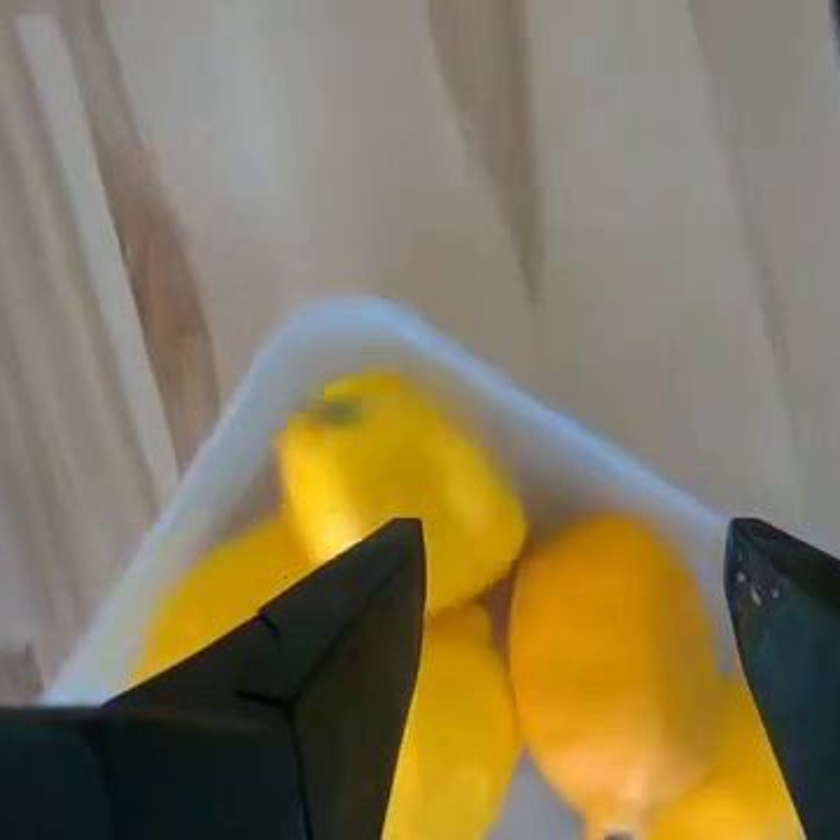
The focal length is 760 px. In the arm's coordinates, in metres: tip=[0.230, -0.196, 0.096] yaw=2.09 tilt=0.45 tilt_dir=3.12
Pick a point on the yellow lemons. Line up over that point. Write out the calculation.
Yellow lemons: at (395, 488)
Spot straight below the gripper: (498, 523)
Gap right in the picture ≈ -0.023 m
Gap up in the picture ≈ 0.008 m
Picture right, in the arm's axes = (cos(yaw), sin(yaw)) = (cos(2.09), sin(2.09)) = (-0.496, 0.868)
Picture up, in the arm's axes = (-sin(yaw), cos(yaw)) = (-0.868, -0.496)
Move = gap right × picture right + gap up × picture up = -0.023 × (-0.496, 0.868) + 0.008 × (-0.868, -0.496) = (0.004, -0.024) m
Target = tip + move = (0.230, -0.196) + (0.004, -0.024) = (0.234, -0.220) m
Length of the move = √(0.004² + (-0.024)²) = 0.024 m
Lined up to begin with (within 0.02 m)? 0.024 ≥ 0.02, so no
